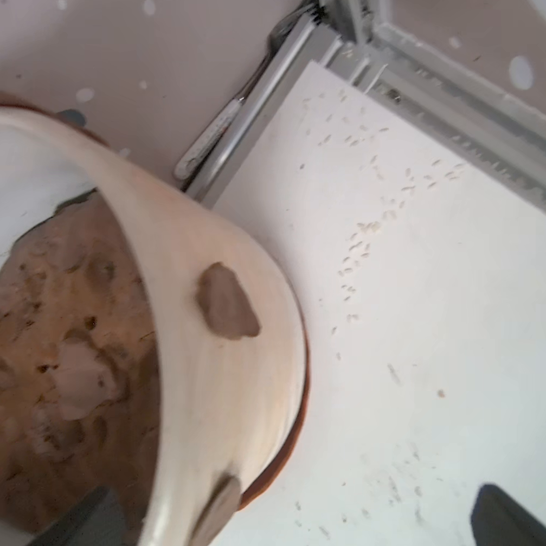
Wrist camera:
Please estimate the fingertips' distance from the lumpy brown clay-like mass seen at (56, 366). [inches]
6.5
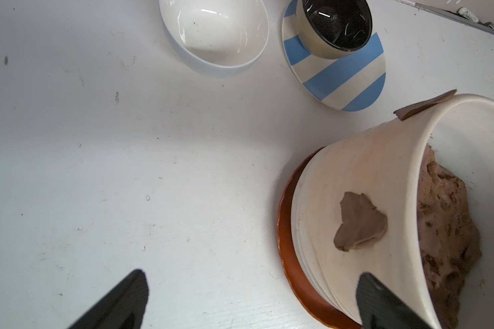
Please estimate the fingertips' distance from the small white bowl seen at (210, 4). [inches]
11.3
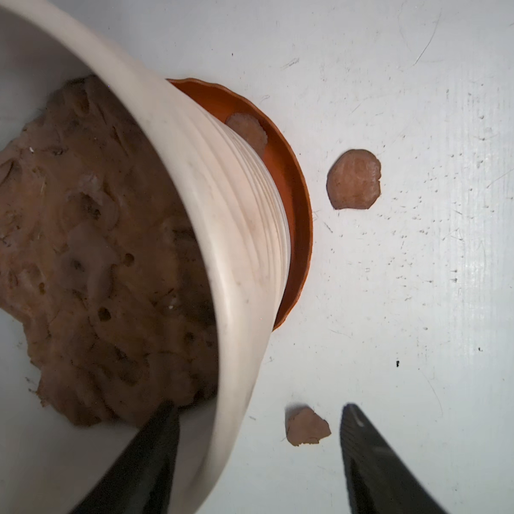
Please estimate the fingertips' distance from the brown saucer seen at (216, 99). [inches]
8.4
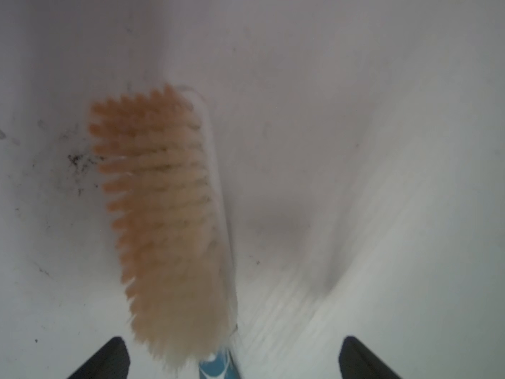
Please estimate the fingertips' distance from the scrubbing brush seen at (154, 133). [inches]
3.1
